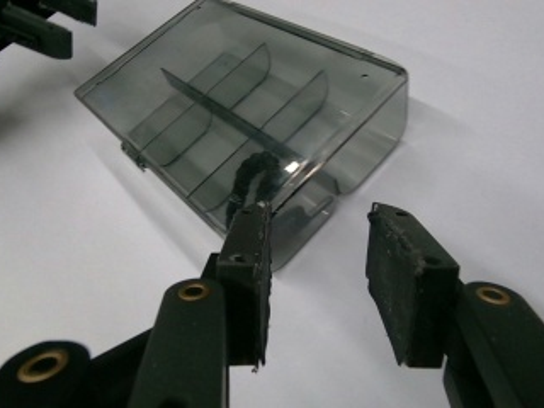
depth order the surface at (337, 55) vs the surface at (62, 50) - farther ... The surface at (62, 50)
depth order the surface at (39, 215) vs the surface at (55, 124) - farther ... The surface at (55, 124)
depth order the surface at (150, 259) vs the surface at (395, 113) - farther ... The surface at (150, 259)
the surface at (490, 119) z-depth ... 20.8 cm
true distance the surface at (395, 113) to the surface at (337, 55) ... 5.0 cm
